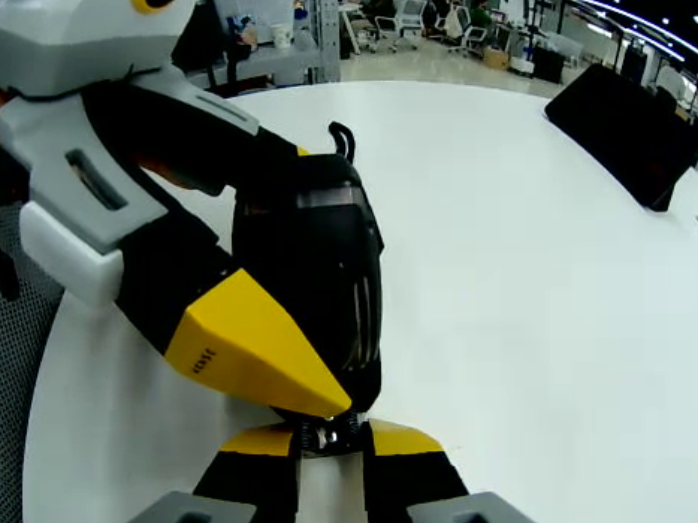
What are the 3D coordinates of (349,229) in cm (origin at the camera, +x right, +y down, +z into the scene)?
(0.0, -0.9, 8.5)

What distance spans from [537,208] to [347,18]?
4533mm

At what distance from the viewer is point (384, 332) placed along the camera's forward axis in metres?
0.154

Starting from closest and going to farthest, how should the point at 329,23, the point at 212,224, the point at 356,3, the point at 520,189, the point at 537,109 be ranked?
the point at 212,224
the point at 520,189
the point at 537,109
the point at 329,23
the point at 356,3

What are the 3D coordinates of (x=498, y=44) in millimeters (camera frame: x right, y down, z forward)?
(2239, -3152, 3436)

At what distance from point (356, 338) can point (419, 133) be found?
0.887 ft

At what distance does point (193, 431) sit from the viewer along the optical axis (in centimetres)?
11.6

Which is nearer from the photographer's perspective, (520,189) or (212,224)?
(212,224)

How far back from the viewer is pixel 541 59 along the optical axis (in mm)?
3248

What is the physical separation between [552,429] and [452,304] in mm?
88

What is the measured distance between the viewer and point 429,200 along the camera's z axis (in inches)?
8.82

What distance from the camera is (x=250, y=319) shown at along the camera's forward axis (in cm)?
6.9

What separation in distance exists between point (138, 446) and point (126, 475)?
0.018m

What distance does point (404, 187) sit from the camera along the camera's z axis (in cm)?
23.5

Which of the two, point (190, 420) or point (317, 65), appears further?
point (317, 65)

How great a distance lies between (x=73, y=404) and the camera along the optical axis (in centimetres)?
11.3

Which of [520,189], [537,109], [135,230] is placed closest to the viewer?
[135,230]

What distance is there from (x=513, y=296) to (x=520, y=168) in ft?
0.535

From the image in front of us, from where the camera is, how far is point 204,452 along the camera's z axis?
0.361 ft

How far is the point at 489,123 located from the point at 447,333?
0.300 meters

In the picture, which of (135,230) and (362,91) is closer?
(135,230)

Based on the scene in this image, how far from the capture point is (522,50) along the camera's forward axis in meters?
3.254

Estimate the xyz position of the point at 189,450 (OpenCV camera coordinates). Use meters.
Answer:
(-0.069, 0.084, 0.109)
